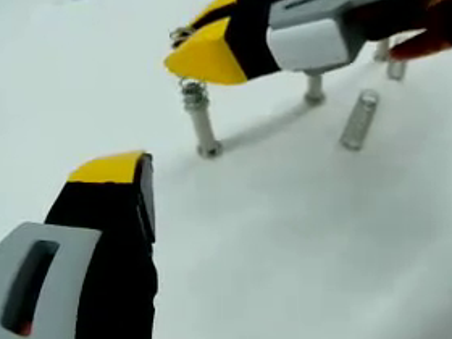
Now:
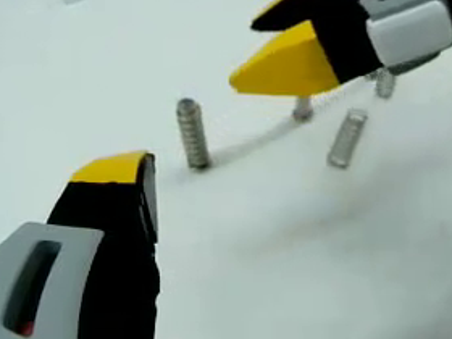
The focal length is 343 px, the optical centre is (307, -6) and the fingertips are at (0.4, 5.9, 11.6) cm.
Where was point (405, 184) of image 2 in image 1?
[417, 166]
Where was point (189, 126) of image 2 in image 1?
[197, 113]
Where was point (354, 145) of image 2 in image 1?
[367, 126]
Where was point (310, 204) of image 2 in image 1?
[321, 186]
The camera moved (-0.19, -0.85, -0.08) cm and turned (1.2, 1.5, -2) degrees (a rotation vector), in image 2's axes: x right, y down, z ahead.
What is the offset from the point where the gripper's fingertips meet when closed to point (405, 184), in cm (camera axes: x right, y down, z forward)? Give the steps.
In image 1: (417, 166)
Lens distortion: too large to triangulate
Depth ≈ 19.8 cm
Right of the camera ≈ 6.6 cm
Down from the camera ≈ 12.8 cm
From the fingertips = (right, down, depth) − fingertips = (6.6, 12.8, 19.8) − (0.4, 5.9, 11.6) = (6.2, 6.9, 8.2) cm
Would closing now pinch that exact spot? no
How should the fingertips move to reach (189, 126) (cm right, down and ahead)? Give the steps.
In image 1: (197, 113)
Lens distortion: too large to triangulate
Depth ≈ 18.5 cm
Right of the camera ≈ -7.0 cm
Down from the camera ≈ 7.9 cm
From the fingertips = (right, down, depth) − fingertips = (-7.0, 7.9, 18.5) − (0.4, 5.9, 11.6) = (-7.4, 2.0, 6.9) cm
Would closing now pinch that exact spot? no
